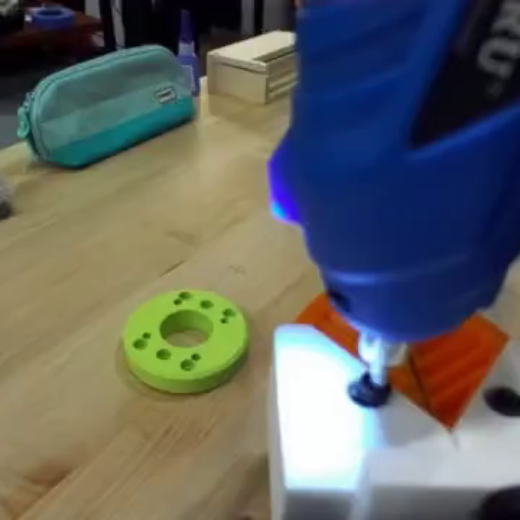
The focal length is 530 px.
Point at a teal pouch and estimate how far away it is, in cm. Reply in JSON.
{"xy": [104, 100], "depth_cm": 61.7}
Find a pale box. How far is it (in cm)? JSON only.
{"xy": [254, 65], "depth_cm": 75.7}
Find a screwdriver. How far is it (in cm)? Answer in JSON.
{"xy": [444, 159], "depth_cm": 9.4}
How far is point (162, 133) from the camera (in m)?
0.692
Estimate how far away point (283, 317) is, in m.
0.418
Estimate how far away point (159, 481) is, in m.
0.306
